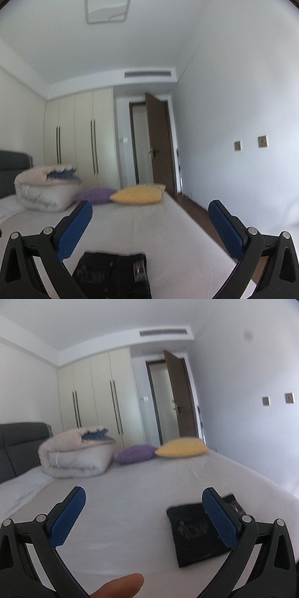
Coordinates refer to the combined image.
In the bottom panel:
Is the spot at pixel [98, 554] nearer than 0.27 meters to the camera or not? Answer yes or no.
No
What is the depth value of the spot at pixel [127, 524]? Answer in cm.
57 centimeters
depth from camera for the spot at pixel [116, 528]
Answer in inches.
21 inches
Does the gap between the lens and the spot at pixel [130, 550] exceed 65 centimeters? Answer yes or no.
No
